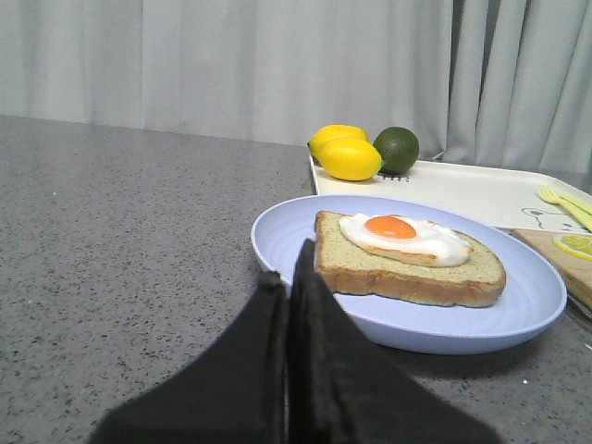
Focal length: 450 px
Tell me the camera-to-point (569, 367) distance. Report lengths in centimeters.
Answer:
27.4 cm
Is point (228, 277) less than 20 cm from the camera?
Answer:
no
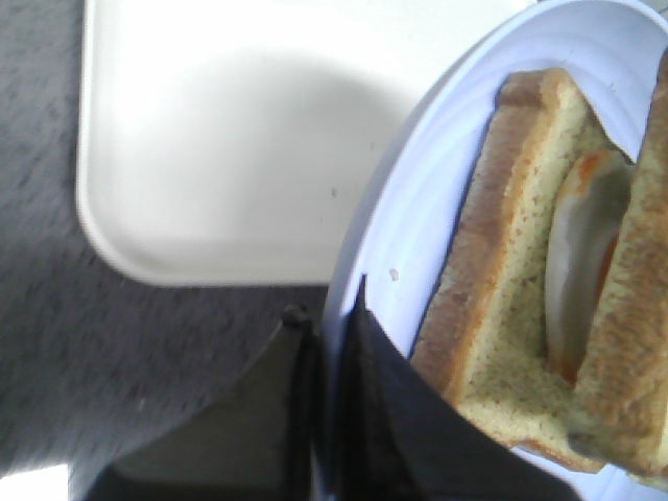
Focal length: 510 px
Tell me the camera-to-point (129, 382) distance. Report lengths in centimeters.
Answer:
19.9 cm
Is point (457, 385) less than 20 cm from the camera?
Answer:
yes
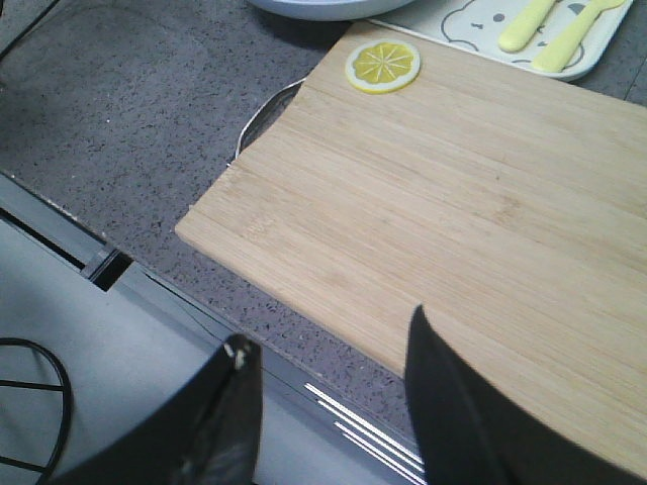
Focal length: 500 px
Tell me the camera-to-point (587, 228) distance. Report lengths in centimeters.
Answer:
29.8 cm
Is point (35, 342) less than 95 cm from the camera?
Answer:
no
